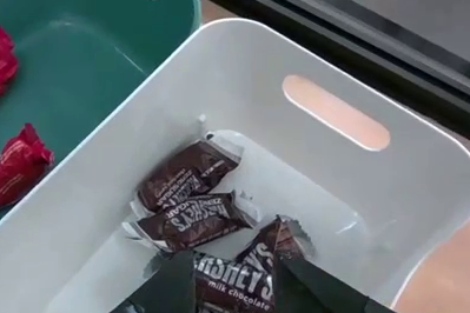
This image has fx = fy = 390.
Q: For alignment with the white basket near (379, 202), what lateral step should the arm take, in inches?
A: My estimate is 3.1 inches right.
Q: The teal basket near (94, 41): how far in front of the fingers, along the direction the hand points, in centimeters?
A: Roughly 19.1 centimeters.
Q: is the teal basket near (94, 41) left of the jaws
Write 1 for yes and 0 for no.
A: 1
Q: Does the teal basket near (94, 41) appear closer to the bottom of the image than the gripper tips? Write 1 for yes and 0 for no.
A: 0.
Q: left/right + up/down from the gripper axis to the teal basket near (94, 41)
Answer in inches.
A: Move the gripper 3.5 inches left and 2.7 inches up.
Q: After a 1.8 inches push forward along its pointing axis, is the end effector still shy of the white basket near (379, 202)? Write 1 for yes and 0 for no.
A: 1
